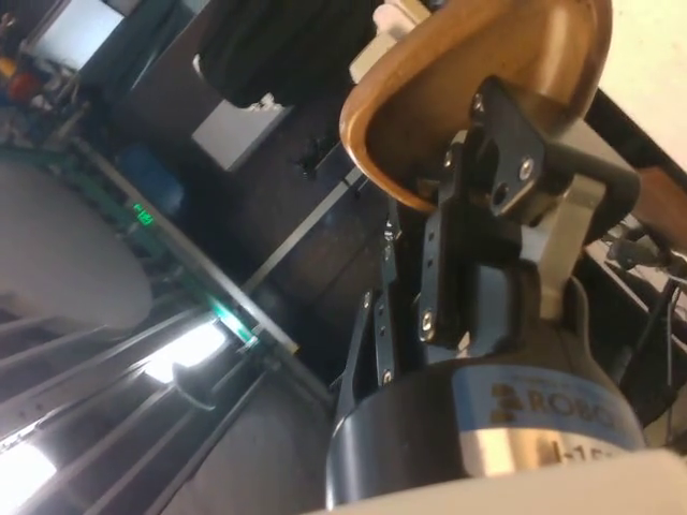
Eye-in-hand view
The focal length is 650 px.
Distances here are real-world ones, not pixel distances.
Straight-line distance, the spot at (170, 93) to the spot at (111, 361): 2.47m.
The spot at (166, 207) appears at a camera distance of 4.28m.
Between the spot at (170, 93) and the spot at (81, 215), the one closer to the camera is the spot at (81, 215).
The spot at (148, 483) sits 2.66m from the camera.
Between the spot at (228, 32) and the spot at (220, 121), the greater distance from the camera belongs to the spot at (220, 121).
